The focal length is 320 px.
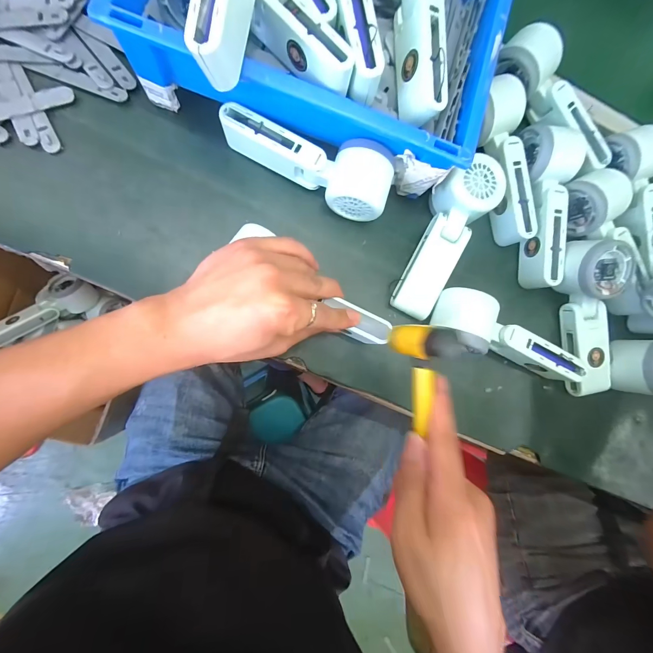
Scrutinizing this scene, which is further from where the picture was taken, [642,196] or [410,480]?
[642,196]

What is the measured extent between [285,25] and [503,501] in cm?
72.0

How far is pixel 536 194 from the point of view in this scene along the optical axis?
1.133 ft

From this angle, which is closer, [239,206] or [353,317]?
[353,317]

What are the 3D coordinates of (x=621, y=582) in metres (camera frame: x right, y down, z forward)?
(0.446, 0.388, 0.486)

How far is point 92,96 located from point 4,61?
0.243 feet

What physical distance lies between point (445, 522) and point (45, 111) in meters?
0.474

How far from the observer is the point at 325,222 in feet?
1.120

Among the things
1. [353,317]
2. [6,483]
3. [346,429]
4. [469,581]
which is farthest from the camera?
[6,483]

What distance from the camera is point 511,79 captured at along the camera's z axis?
0.318 metres

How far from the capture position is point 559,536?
0.533 m

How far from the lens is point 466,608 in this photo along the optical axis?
0.203m

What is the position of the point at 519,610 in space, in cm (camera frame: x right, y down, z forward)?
(31.8, 46.7, 52.8)

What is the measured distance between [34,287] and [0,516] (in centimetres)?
72.1

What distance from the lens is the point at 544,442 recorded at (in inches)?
14.38

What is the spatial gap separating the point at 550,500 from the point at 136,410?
0.694 meters

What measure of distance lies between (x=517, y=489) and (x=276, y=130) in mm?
654

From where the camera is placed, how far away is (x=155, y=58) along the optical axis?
259 millimetres

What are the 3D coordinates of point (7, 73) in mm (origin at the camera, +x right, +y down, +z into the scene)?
(-287, -228, 289)

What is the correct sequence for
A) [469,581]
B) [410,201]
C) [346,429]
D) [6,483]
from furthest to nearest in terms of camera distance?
[6,483]
[346,429]
[410,201]
[469,581]

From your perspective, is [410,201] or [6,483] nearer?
[410,201]

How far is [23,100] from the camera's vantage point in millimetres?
289

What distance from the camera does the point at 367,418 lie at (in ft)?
1.678
